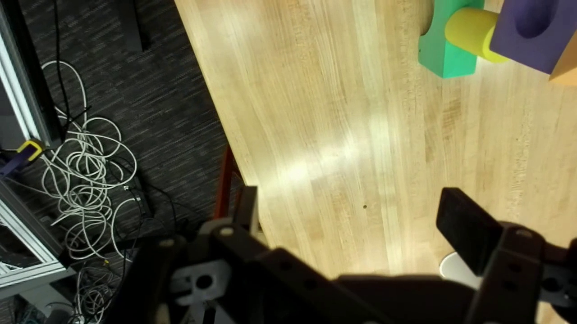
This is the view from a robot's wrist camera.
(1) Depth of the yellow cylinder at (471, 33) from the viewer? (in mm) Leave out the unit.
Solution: 300
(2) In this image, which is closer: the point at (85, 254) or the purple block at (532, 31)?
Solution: purple block at (532, 31)
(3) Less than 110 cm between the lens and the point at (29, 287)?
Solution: no
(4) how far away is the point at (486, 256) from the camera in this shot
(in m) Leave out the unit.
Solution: 0.125
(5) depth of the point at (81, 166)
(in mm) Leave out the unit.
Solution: 1604
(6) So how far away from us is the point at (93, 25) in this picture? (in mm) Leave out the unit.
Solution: 1323
